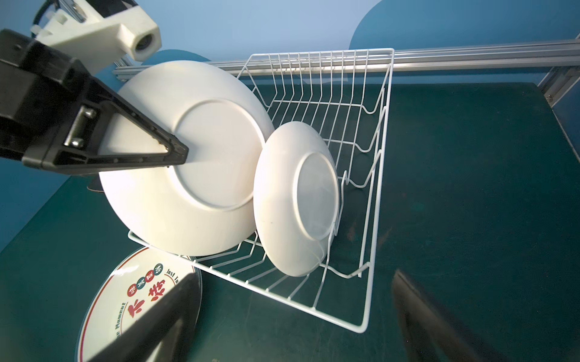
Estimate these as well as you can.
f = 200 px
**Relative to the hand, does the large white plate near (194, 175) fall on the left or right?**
Easy: left.

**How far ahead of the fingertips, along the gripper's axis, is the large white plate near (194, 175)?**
107 millimeters forward.

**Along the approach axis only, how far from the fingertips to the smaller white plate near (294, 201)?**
136 millimeters ahead.

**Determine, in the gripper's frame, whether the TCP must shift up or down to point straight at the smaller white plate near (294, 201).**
Move the gripper down.

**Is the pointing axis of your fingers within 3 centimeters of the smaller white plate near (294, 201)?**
no

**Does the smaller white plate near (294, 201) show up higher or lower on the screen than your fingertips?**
The smaller white plate near (294, 201) is higher in the photo.

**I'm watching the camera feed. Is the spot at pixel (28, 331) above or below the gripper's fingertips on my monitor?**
The spot at pixel (28, 331) appears below the gripper's fingertips in the image.

